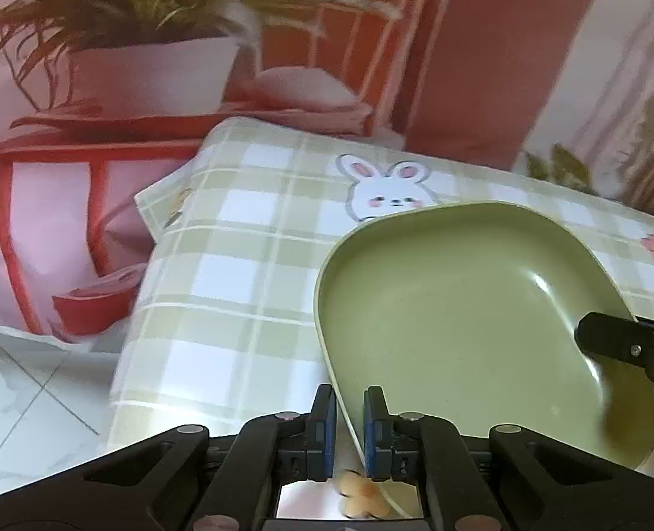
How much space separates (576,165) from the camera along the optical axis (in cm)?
39.7

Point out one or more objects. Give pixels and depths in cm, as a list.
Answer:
- tiled floor (10, 423): 64.9 cm
- checked tablecloth (235, 275): 26.3 cm
- potted plant (147, 66): 32.4 cm
- green square plate (468, 317): 19.3 cm

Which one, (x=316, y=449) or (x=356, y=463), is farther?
(x=356, y=463)

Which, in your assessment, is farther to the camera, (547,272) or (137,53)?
(137,53)

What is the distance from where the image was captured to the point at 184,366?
0.221 m

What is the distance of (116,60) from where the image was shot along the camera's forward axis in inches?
12.35

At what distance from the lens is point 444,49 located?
0.316 meters

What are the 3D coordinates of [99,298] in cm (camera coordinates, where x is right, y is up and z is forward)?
(-26.0, -3.5, 46.0)

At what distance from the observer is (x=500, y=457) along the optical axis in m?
0.080

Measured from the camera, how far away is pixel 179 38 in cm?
30.5

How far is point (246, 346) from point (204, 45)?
240 millimetres

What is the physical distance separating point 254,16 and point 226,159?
0.377 ft

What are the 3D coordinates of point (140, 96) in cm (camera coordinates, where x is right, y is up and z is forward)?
(-16.7, 15.2, 35.2)

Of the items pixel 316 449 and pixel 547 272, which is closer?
pixel 316 449

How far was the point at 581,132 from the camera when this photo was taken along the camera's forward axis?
1.187 feet

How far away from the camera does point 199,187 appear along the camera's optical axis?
31.9 cm

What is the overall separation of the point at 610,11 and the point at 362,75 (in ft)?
0.708

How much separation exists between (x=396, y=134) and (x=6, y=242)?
45.3 centimetres
